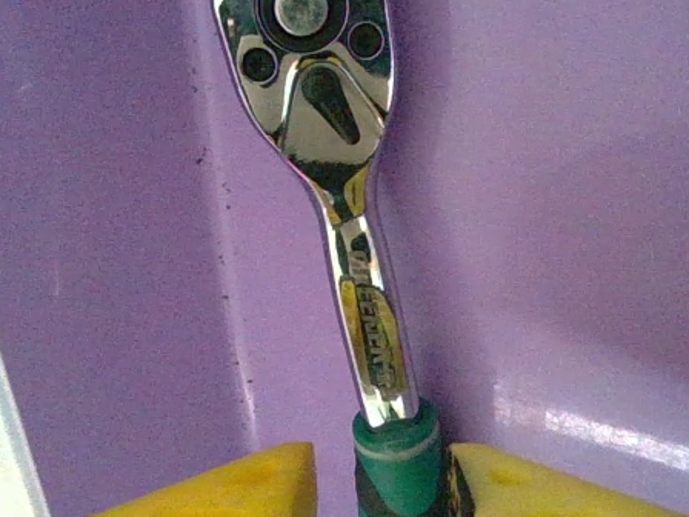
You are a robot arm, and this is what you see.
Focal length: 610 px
point column 659, row 157 distance to camera: 0.086 m
point column 559, row 93 camera depth: 0.091 m
nearest to cam (point column 331, row 380|point column 546, row 179): point column 546, row 179
camera-to-green-handled ratchet at pixel column 325, row 106 distance: 0.096 m
range to point column 688, row 468: 0.100 m
